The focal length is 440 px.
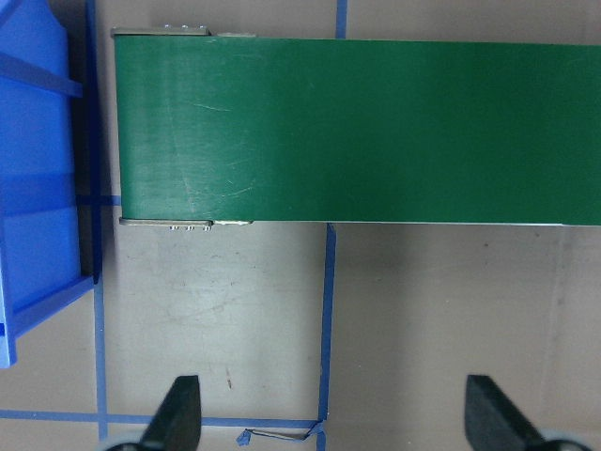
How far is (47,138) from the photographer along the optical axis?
1.252ft

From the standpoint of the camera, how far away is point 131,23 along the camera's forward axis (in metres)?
0.417

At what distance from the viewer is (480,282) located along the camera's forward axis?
0.457 m

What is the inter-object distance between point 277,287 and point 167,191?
0.507ft

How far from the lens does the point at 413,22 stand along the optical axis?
419mm

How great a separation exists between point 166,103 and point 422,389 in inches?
15.18

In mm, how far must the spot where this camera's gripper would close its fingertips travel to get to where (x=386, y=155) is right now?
247

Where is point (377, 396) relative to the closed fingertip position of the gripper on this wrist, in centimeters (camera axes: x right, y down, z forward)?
(6.9, 12.7, 31.3)

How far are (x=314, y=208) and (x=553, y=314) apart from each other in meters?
0.293

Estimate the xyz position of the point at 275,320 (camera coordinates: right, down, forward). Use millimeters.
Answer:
(-29, 99, 461)

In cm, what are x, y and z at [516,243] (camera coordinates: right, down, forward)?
(22.1, 1.7, 45.2)

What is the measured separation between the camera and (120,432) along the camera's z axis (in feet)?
1.568

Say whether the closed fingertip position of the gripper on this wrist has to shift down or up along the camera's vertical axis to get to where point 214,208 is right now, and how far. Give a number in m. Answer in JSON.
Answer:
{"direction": "up", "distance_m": 0.074}

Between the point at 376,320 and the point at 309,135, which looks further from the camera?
the point at 376,320

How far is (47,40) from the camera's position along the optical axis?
0.376m

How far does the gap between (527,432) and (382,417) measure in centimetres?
40.0

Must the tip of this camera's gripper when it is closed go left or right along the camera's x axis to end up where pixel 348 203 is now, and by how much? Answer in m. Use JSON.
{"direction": "right", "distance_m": 0.027}

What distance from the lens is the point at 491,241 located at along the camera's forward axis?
451mm

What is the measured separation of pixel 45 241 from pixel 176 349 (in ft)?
0.556

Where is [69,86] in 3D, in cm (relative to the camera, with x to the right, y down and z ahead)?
(-21.3, -12.8, 39.5)

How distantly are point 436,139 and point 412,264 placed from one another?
0.465ft

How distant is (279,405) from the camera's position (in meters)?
0.474

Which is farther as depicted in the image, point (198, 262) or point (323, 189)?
point (198, 262)

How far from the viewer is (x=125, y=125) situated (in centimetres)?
36.3

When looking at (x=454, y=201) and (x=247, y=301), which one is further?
(x=247, y=301)
